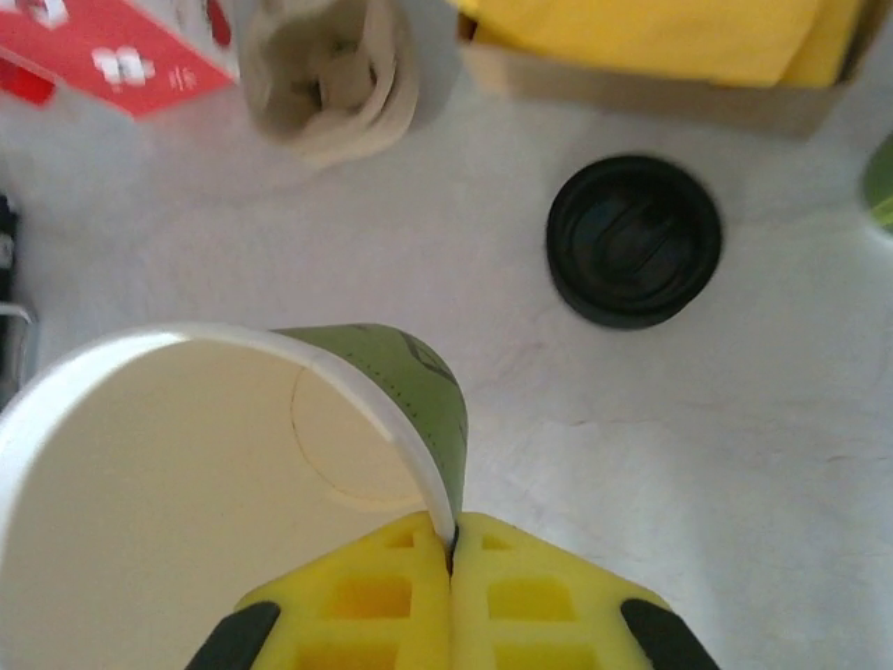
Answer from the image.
Is a leftward move in the image the correct choice for getting from the black lid to the cup?

Yes

If the frame were rotated by two half-turns, where would the cup sit relative to the black lid, right or left?

Left

Is it false that the cup is closer to the camera than the black lid?

No

A robot must accept the correct claim about distance to the camera. Which does it accept: the black lid is nearer or the cup is nearer?

The cup is nearer

